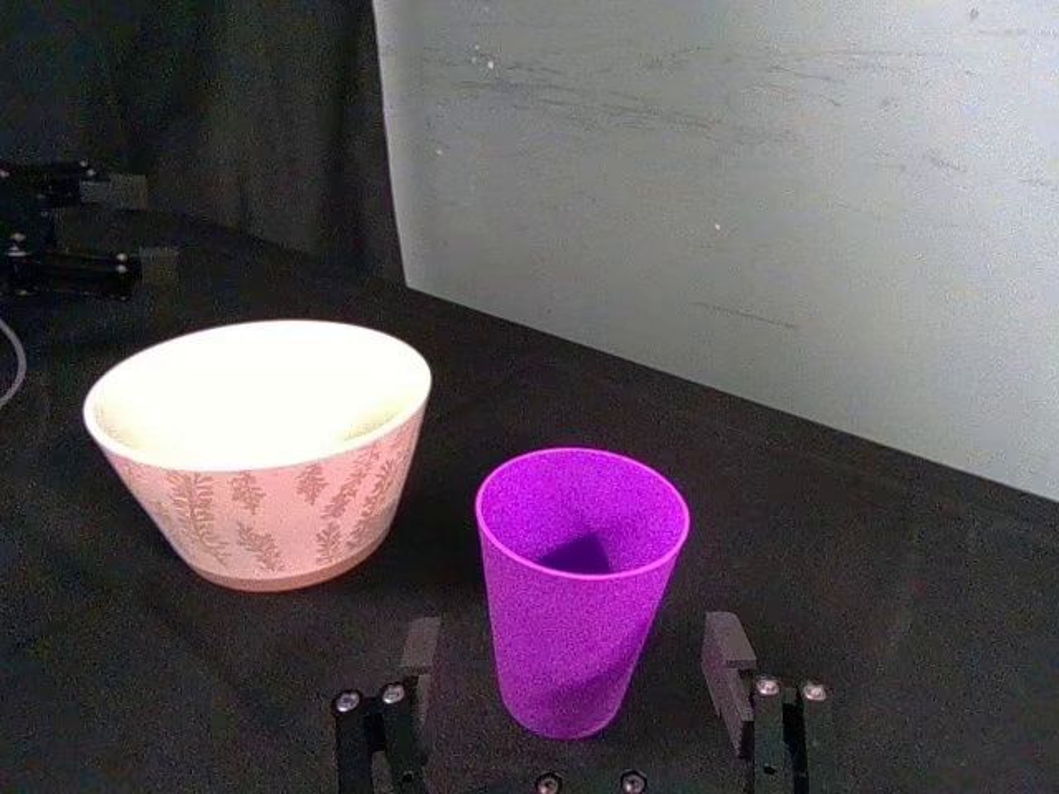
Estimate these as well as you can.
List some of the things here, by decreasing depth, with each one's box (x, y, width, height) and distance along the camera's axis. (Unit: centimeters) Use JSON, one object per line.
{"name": "pink patterned bowl", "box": [83, 319, 347, 272], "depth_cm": 33.1}
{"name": "purple plastic cup", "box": [477, 448, 213, 291], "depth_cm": 23.7}

